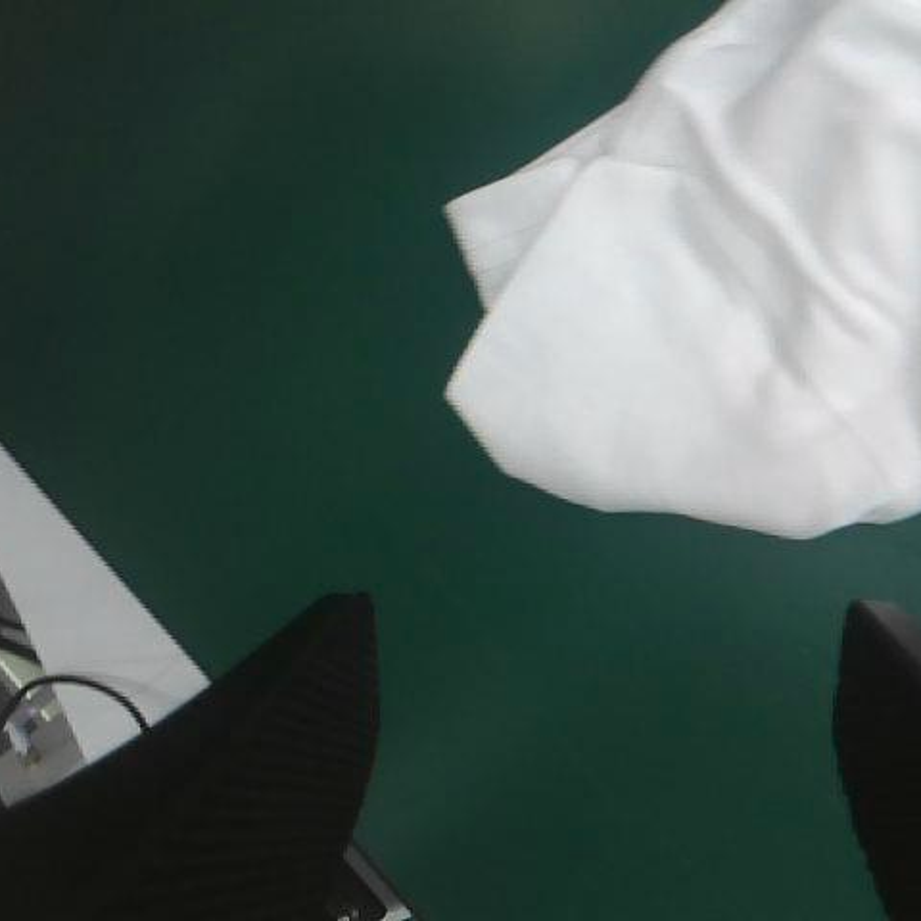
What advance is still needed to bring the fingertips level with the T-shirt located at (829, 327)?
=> Counting only the direction the gripper points, the T-shirt located at (829, 327) is ahead of the jaw tips by 112 mm.
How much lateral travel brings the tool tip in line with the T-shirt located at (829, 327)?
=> Seen from the wrist camera, the T-shirt located at (829, 327) is offset from the fingertips by 53 mm right.
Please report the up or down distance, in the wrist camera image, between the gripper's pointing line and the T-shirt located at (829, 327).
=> Looking through the wrist camera, the vertical separation between the gripper's forward line and the T-shirt located at (829, 327) is 14 mm up.
